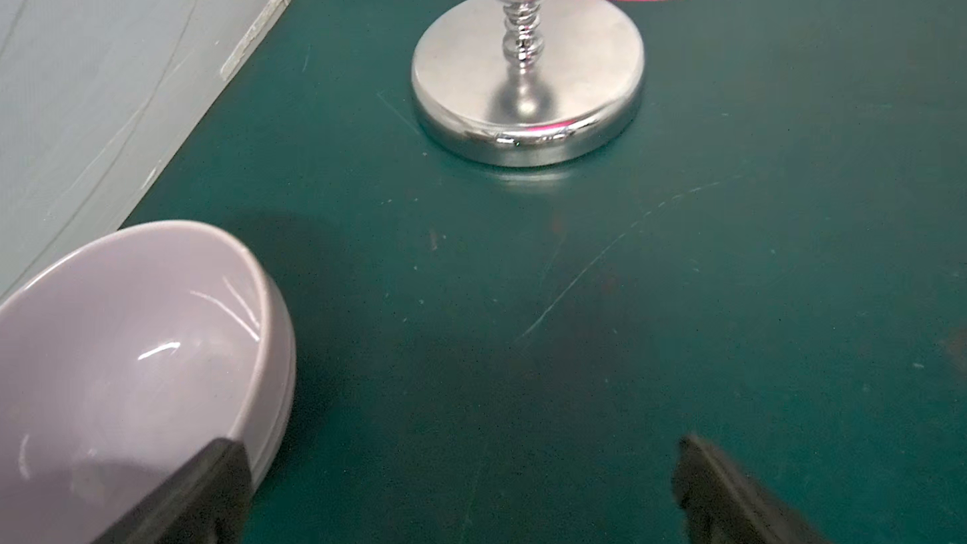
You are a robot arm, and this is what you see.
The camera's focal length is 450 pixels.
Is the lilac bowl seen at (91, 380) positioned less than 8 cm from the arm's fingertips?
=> Nope
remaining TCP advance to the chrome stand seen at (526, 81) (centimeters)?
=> 20.4 cm
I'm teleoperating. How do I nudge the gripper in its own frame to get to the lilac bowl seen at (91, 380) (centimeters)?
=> Left: 14.8 cm; down: 4.9 cm; forward: 7.0 cm
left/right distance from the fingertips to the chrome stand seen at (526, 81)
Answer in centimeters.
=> Right: 3.9 cm
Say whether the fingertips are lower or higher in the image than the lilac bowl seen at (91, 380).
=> Lower
